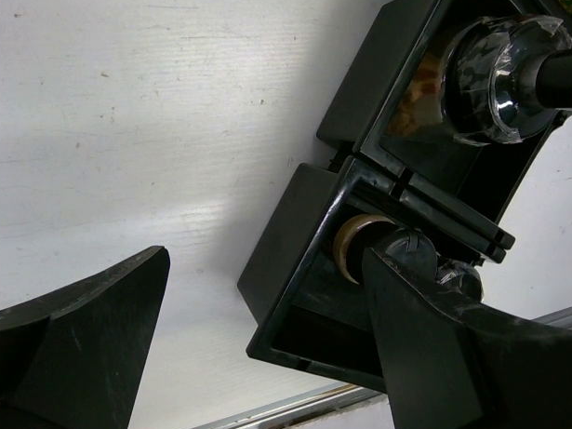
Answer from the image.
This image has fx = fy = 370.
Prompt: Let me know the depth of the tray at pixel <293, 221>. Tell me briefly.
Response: Around 22.3 centimeters.

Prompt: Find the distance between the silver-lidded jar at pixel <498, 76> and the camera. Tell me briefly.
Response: Approximately 16.3 centimeters.

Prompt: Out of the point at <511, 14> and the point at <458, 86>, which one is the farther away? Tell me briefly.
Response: The more distant is the point at <511, 14>.

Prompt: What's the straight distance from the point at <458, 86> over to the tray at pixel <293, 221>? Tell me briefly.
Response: It comes to 11.2 centimeters.

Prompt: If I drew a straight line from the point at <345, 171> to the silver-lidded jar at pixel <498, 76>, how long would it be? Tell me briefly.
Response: Estimated: 7.9 centimeters.

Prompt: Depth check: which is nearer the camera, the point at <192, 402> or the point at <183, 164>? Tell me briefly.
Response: the point at <183, 164>

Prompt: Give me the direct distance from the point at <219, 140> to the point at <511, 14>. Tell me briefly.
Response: About 18.2 centimeters.

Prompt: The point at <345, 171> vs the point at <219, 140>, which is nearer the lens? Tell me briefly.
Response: I'd say the point at <345, 171>.

